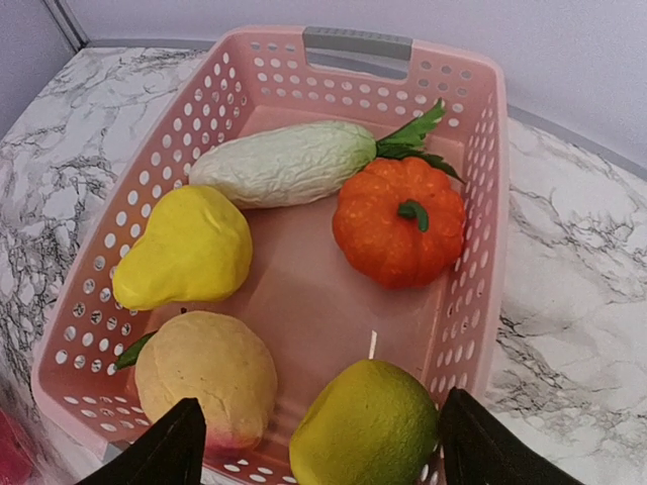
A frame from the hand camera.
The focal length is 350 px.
Input: What's the range from the camera to point [396, 50]? Reply in plain English.
Output: Point [396, 50] lies at roughly 0.215 metres from the camera.
Input: Estimate depth: point [363, 60]. Reply in plain English.
Output: The range from the camera to point [363, 60] is 0.232 metres.
Input: Estimate depth: the pink basket at [475, 202]. Reply in plain English.
Output: The z-distance from the camera to the pink basket at [475, 202] is 0.198 metres.
